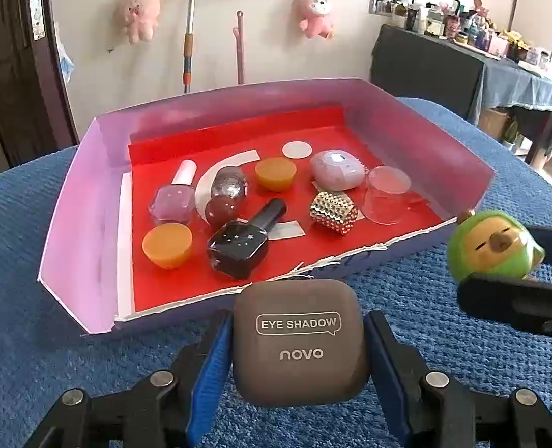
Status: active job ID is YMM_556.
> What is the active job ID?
The active job ID is YMM_556.
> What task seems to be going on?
Moving an eye-shadow case, perhaps into the box.
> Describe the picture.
A gripper holds a round brown case in front of a pink box with a red inside that holds small cosmetic-like items, on a blue textured cloth.
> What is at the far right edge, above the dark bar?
It is a rounded green and orange object that looks like a small fruit.
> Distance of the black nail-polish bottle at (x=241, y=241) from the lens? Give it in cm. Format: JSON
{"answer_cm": 20.6}
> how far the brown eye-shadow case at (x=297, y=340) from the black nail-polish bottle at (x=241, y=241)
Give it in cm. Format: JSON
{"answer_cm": 11.4}
